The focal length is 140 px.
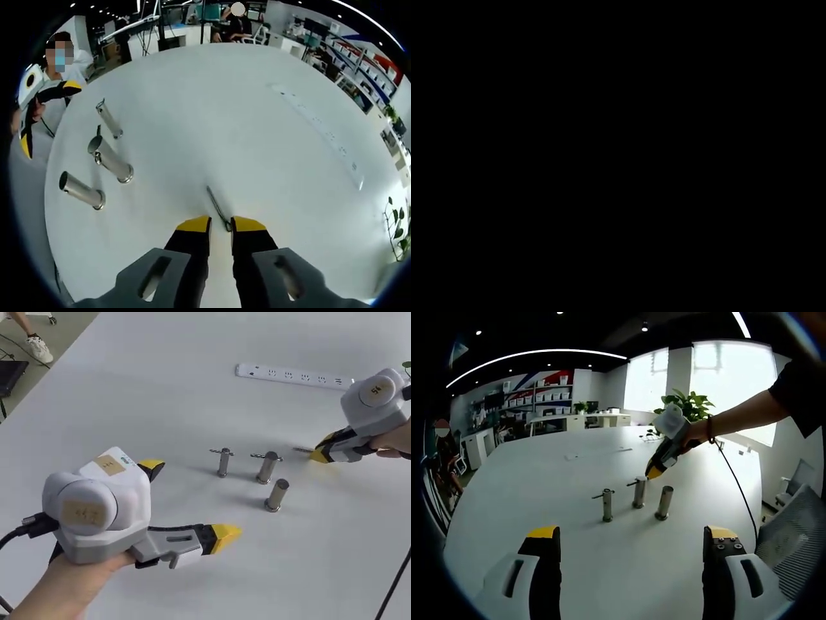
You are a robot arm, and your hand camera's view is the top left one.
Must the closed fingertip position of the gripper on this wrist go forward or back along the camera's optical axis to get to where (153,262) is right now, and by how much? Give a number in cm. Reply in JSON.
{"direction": "back", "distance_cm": 7.8}

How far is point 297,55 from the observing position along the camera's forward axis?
87.94 inches

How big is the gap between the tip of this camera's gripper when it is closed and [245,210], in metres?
0.030

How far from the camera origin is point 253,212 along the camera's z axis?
0.424ft

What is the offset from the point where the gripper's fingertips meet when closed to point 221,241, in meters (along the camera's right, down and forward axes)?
(0.004, 0.020, -0.013)

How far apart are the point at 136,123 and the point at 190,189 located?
0.459 ft

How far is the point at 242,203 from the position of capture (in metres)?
0.134

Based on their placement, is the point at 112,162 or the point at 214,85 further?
the point at 214,85

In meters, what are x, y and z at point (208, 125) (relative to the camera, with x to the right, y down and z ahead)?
(-0.008, -0.045, 0.188)

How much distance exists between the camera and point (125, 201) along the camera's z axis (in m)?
0.125

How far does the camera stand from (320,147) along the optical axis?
0.181m

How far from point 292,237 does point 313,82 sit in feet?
1.712

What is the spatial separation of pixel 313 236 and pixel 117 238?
0.748 ft

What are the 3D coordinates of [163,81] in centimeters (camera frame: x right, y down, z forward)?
(-11.3, -17.0, 25.6)

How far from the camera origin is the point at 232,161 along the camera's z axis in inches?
6.29

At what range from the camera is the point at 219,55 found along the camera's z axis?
1.220 ft

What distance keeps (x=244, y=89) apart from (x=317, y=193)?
22.7cm

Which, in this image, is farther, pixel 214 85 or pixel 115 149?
pixel 214 85

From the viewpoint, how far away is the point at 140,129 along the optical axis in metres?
0.180

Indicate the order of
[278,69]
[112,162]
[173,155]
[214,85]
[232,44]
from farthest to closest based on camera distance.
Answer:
[232,44] → [278,69] → [214,85] → [173,155] → [112,162]

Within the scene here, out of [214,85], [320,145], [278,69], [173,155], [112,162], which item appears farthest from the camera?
[278,69]

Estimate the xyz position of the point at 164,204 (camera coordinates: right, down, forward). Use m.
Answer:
(-0.051, 0.049, 0.129)

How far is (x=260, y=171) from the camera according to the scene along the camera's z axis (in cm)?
15.4

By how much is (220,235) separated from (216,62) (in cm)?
40.5

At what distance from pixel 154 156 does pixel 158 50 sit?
201.7 centimetres

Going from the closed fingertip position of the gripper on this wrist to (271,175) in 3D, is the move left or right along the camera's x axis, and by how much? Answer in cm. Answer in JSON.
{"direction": "right", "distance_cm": 6.5}

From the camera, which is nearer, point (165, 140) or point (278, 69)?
point (165, 140)
